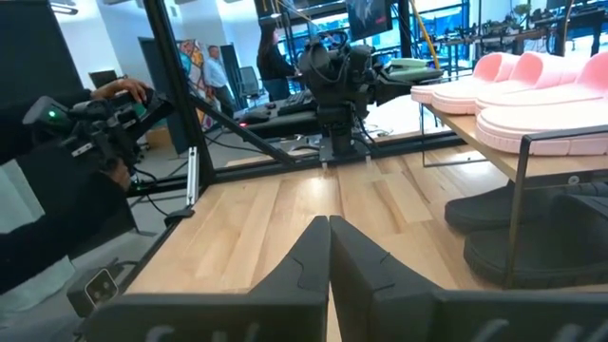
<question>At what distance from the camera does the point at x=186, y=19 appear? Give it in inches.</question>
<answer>I'd estimate 165.1 in.</answer>
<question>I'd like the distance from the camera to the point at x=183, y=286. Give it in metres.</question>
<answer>About 0.430 m from the camera.</answer>
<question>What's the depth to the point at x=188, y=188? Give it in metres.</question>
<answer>About 0.716 m.</answer>
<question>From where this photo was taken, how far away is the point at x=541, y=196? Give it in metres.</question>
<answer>Estimated at 0.396 m.</answer>
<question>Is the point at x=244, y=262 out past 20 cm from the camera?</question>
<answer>yes</answer>
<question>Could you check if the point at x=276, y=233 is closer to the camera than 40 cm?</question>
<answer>no</answer>
